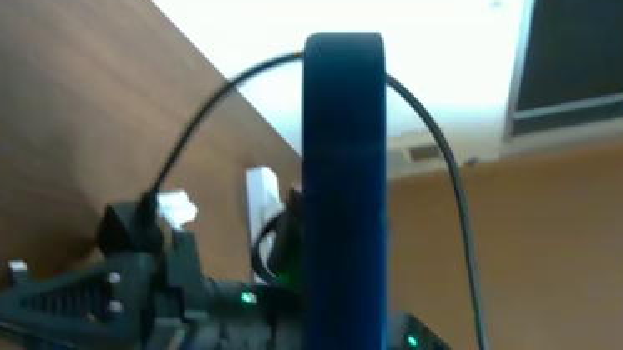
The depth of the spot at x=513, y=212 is 104 cm.
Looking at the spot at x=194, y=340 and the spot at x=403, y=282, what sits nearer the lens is the spot at x=194, y=340.
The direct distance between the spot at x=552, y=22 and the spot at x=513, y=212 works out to 44 cm.
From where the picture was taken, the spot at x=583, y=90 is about 92 cm away.
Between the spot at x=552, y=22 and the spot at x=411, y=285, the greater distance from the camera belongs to the spot at x=411, y=285.
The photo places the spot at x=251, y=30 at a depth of 62 cm.
